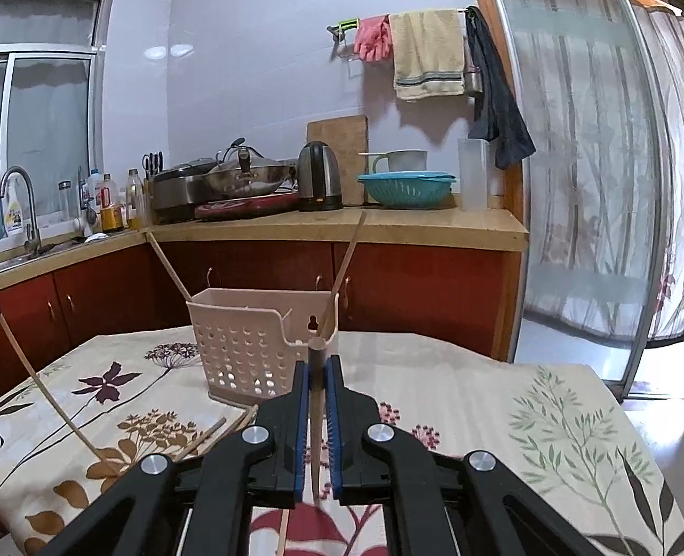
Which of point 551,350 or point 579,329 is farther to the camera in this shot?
point 551,350

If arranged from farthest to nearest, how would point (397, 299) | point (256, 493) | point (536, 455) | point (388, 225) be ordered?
1. point (397, 299)
2. point (388, 225)
3. point (536, 455)
4. point (256, 493)

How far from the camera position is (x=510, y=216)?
0.80m

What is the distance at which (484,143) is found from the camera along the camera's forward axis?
0.81 meters

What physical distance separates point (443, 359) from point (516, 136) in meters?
0.81

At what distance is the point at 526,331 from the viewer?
129.9 centimetres

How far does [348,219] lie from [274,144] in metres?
0.78

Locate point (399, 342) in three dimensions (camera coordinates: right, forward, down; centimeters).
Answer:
(10.7, 59.1, 11.8)

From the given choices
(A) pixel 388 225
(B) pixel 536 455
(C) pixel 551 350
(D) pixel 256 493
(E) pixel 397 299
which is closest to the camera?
(D) pixel 256 493

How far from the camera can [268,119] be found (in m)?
1.32

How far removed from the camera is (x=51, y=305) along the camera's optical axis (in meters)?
0.68

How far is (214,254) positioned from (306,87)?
0.83m

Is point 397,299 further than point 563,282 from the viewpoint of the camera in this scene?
No

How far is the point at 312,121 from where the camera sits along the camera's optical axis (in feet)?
4.03

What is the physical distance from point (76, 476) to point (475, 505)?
0.42 meters

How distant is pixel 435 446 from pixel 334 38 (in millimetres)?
1405

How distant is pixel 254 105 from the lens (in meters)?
1.33

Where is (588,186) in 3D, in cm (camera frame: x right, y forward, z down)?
(101.7, 102.0, -37.9)

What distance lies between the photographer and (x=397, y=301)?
69.5 cm

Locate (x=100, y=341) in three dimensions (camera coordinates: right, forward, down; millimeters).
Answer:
(-542, 583, 140)

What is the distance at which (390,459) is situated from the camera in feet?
0.22

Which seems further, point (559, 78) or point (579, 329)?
point (579, 329)

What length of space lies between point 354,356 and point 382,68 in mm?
1079
